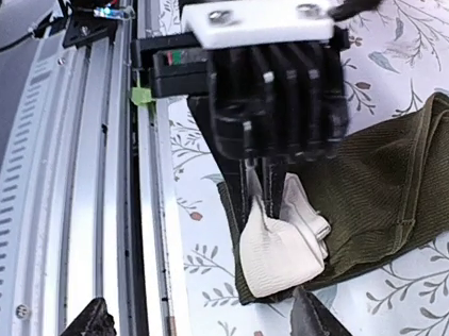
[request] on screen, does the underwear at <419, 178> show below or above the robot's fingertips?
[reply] above
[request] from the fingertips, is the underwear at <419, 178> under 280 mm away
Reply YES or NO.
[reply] YES
